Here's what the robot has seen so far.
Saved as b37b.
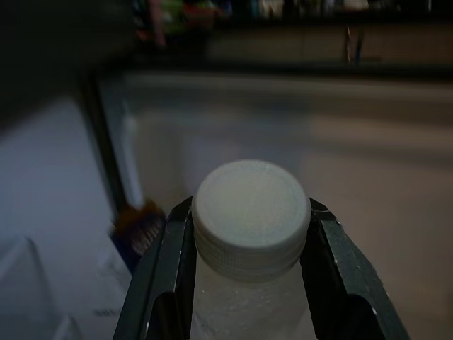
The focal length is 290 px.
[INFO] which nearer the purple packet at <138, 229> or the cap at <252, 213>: cap
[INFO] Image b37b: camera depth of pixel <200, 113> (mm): 207
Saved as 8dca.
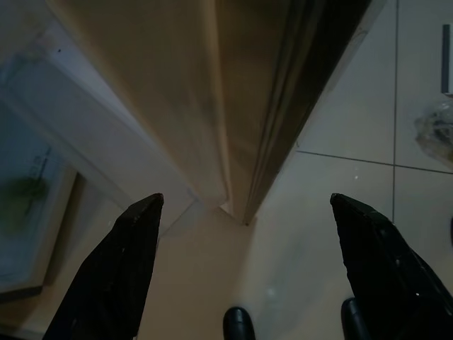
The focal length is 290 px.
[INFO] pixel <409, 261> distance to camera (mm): 71
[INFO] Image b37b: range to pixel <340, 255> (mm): 72
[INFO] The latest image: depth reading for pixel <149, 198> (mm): 110
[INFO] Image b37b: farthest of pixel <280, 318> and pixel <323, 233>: pixel <280, 318>
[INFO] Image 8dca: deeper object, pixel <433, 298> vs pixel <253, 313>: pixel <253, 313>
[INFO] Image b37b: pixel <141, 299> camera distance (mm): 65
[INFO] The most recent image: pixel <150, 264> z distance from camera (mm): 92
